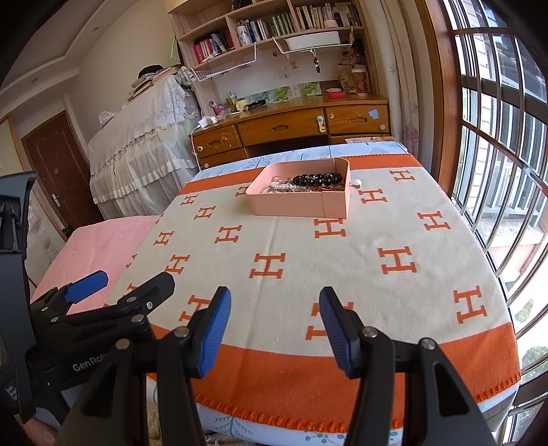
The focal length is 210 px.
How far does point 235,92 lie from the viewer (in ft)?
4.47

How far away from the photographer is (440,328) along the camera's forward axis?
0.15 metres

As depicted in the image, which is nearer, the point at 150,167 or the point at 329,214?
the point at 329,214

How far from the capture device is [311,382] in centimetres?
16.2

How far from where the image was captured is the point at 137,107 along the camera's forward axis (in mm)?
1163

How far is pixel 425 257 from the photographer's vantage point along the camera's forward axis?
22.4 centimetres

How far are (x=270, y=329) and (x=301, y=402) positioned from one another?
0.09 meters

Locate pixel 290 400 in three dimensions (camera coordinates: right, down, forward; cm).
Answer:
(1.5, 15.4, 15.2)

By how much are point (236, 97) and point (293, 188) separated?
1463 mm

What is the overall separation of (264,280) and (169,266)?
0.637 feet

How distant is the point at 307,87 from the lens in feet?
4.11

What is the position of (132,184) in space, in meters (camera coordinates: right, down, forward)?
(-1.161, -0.424, 1.389)

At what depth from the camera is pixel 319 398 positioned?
0.15 metres

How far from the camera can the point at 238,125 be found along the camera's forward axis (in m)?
1.07

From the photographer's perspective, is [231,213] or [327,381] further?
[231,213]

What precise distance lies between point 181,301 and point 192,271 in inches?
2.22

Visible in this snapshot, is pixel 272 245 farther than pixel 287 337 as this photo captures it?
Yes
